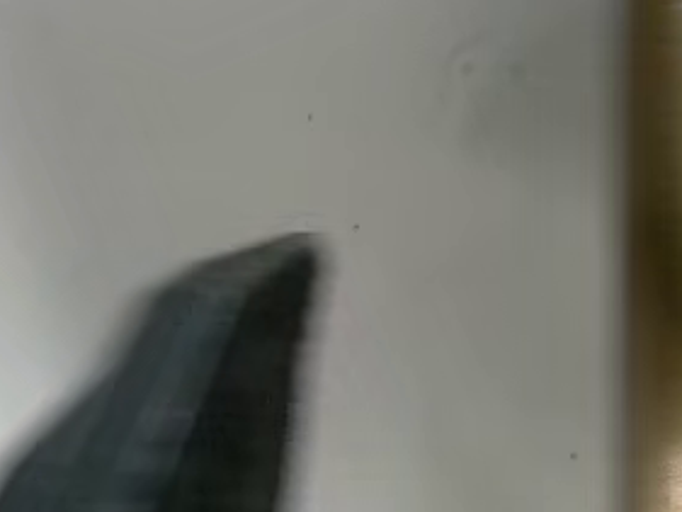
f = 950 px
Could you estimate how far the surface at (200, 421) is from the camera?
I'd say 7.0 centimetres.
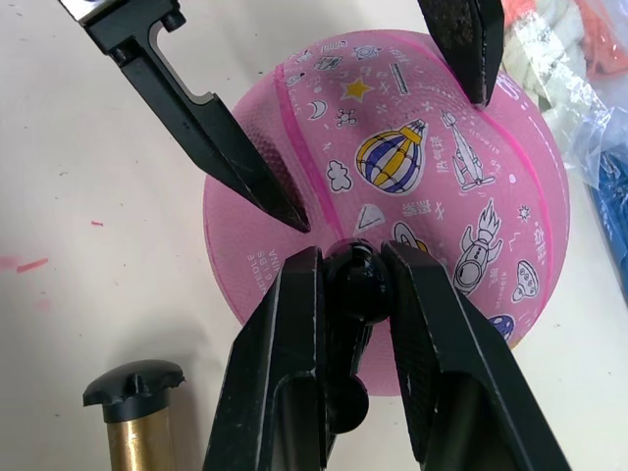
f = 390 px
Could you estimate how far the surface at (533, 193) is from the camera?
I'd say 14.1 centimetres.
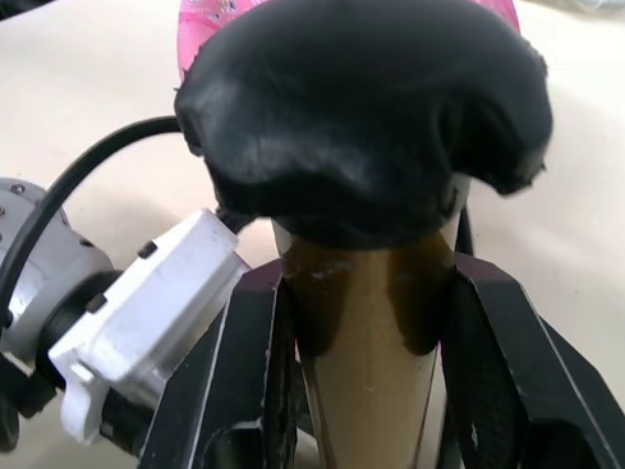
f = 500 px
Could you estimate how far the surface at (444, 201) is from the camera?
I'd say 6.5 centimetres.
